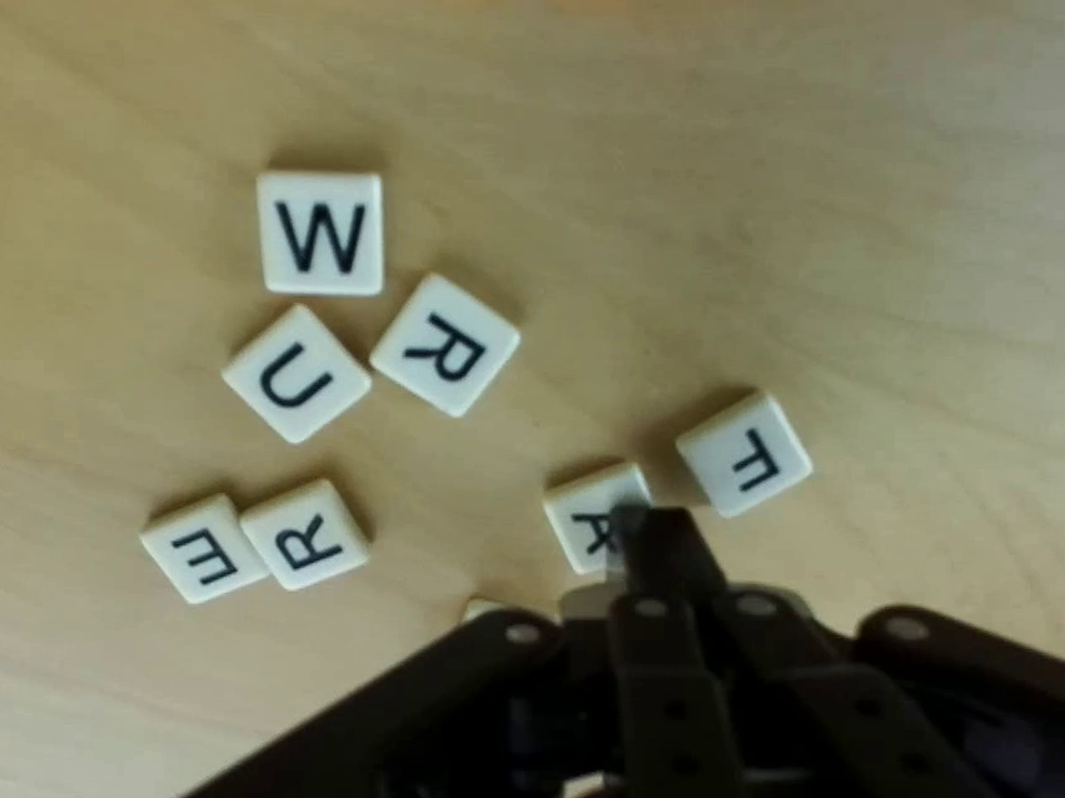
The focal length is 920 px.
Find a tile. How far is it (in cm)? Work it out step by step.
Location: (292, 373)
Edges: (259, 336), (335, 418)
Apparent size = √((335 − 259)² + (418 − 336)²) = 112 px
Actual size ≈ 1.8 cm
Depth = focal length × actual size ÷ apparent size = 920 × 1.8 ÷ 112 = 14.8 cm
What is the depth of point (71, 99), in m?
0.14
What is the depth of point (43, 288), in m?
0.15
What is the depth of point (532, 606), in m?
0.18
